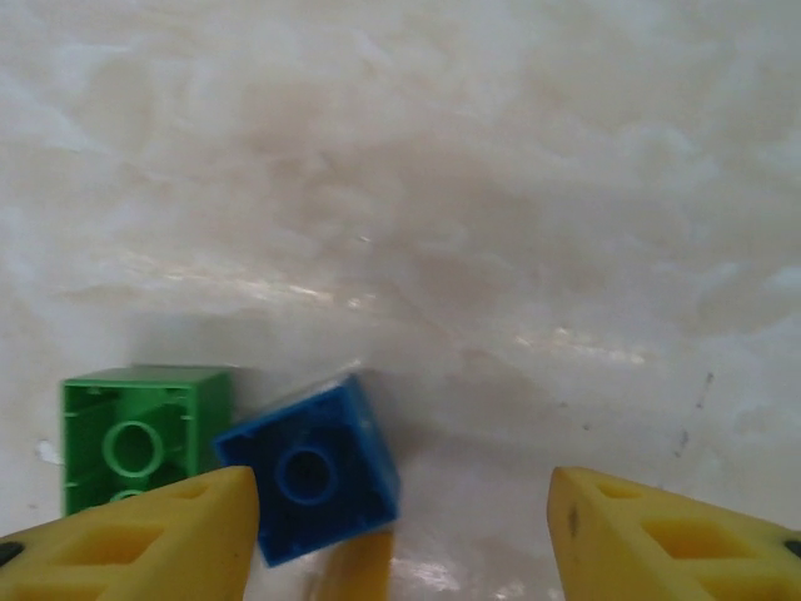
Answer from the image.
How big is the sideways gap from the hand to the small green plastic brick @ (140, 425), and which way?
0.060 m left

Find the distance between the small green plastic brick @ (140, 425) and the camera.
0.113 m

How far off is the small blue studded plastic brick @ (318, 456) from the hand's fingertips?
0.028 m

